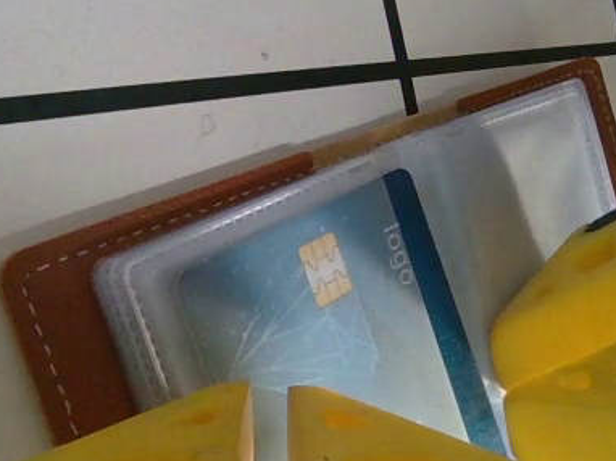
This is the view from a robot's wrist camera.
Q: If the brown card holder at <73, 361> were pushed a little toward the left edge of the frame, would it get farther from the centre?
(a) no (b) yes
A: b
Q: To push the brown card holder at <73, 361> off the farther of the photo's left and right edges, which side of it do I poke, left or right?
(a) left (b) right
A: a
